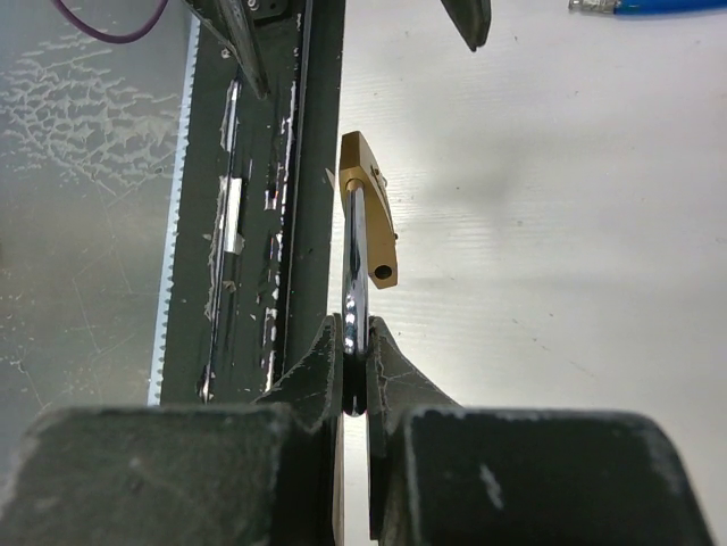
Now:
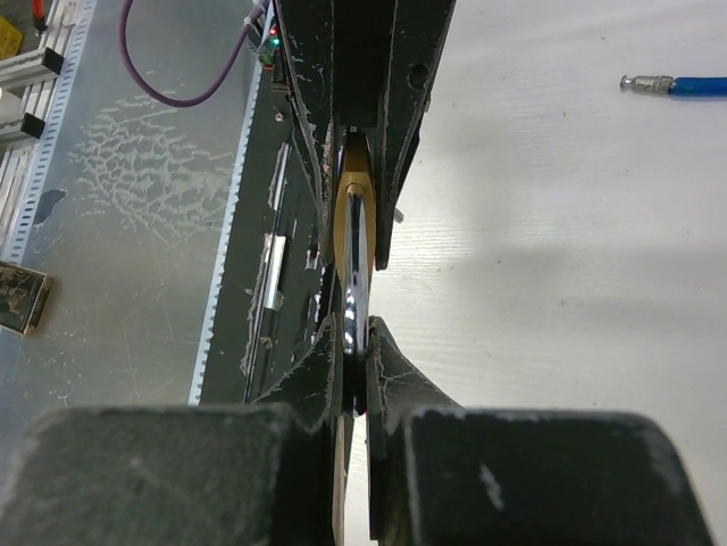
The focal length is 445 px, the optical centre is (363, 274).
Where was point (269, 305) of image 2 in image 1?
[230, 249]
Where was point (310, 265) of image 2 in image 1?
[269, 205]
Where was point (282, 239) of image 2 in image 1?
[238, 181]
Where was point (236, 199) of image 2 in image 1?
[186, 143]
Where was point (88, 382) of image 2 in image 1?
[42, 345]
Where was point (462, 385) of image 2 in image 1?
[428, 309]
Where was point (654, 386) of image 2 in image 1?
[604, 293]
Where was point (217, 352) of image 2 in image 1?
[179, 300]
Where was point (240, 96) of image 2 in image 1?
[180, 33]
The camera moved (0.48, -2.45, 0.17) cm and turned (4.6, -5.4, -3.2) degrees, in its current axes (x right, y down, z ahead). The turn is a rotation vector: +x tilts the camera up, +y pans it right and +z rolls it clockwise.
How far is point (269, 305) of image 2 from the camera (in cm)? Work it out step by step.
In image 1: (230, 249)
Lens distortion: small
With the camera's turn undone = (230, 249) rotated by (-4.6, 5.4, 3.2) degrees = (275, 279)
Shift in y = 279 - 305 = -26 px
Pixels from centre = 279 - 274 = 5 px
Depth = (focal length · move down - pixels from centre · move ahead) / shift = (445 · (-2.45) - 5 · 0.17) / (-26) = (-1090.25 - 0.85) / (-26) = -1091.1 / (-26) = 42.0 cm
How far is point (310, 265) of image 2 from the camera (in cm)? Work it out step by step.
In image 1: (269, 205)
Lens distortion: small
With the camera's turn undone = (269, 205) rotated by (-4.6, 5.4, 3.2) degrees = (316, 238)
Shift in y = 238 - 265 = -27 px
Pixels from centre = 238 - 274 = -36 px
Depth = (focal length · move down - pixels from centre · move ahead) / shift = (445 · (-2.45) - (-36) · 0.17) / (-27) = (-1090.25 - (-6.12)) / (-27) = -1084.13 / (-27) = 40.2 cm
